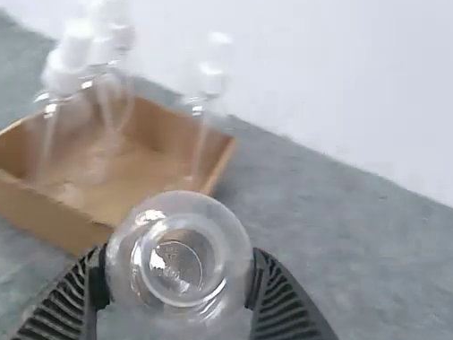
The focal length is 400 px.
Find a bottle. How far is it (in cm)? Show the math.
Pixel: (181, 254)
Edges: (124, 219), (238, 309)
Size in pixels = √((238 − 124)² + (309 − 219)²) = 145 px
Real size ≈ 4.3 cm
Distance from the camera = focal length × real size / size in pixels = 400 × 4.3 / 145 = 11.9 cm
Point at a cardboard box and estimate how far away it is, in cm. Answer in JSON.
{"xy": [75, 215], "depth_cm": 28.1}
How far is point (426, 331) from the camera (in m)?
0.34
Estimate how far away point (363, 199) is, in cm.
44.5
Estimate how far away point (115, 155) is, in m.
0.41
